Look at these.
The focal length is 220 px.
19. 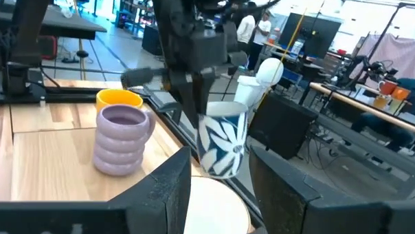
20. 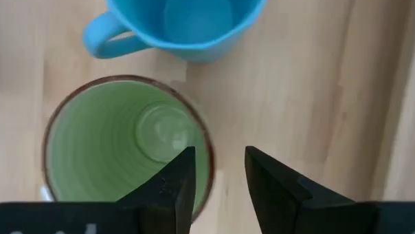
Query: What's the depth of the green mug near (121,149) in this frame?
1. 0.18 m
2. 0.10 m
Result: 1
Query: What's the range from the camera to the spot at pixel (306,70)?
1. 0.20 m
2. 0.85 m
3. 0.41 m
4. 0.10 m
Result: 1
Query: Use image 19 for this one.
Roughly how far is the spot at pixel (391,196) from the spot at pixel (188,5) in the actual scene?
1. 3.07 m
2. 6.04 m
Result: 1
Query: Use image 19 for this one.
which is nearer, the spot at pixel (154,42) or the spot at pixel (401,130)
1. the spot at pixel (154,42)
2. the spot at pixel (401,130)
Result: 2
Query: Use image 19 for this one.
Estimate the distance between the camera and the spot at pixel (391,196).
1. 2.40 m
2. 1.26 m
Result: 1
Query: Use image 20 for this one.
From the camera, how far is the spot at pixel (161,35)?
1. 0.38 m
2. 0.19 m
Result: 2
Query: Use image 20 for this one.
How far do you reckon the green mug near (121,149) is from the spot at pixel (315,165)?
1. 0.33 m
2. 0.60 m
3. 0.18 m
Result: 3
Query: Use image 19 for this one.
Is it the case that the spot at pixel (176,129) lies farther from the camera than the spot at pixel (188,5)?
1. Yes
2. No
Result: 1
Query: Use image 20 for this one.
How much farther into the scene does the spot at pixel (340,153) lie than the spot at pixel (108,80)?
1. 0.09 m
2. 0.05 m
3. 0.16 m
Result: 1
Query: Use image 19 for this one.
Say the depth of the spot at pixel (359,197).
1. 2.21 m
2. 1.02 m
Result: 1
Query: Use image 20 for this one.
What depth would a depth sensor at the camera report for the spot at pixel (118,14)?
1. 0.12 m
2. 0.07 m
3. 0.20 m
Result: 1
